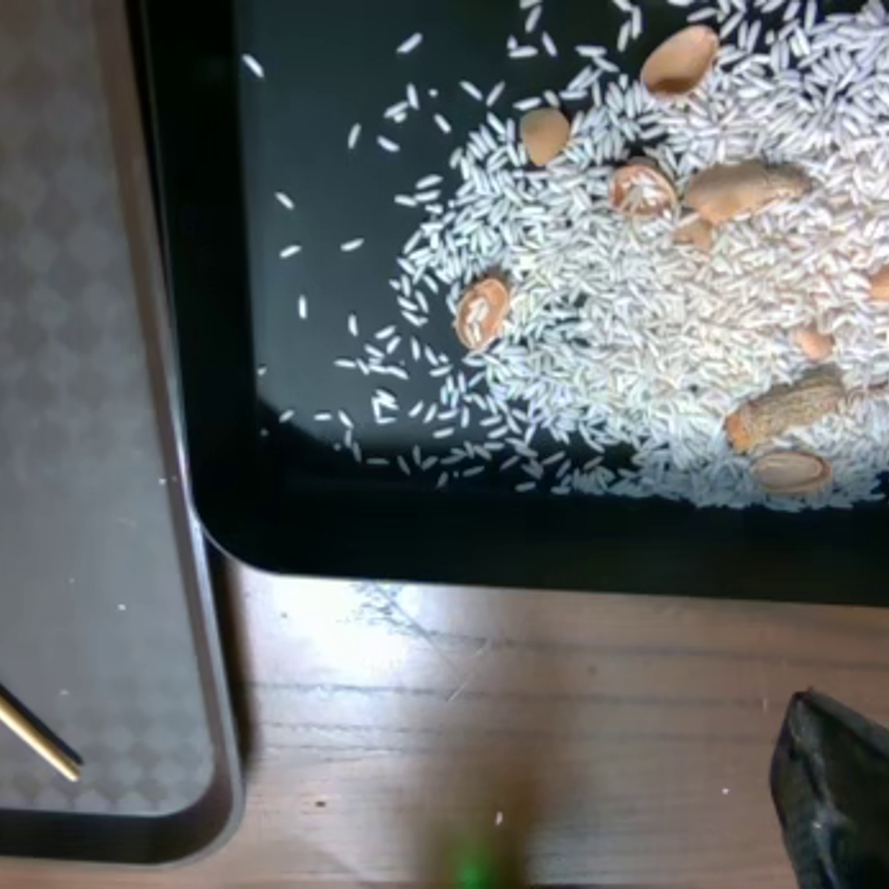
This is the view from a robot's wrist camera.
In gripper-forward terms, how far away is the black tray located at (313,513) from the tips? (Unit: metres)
0.155 m

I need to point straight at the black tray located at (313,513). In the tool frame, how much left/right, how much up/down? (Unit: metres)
left: 0.013 m, then down: 0.051 m

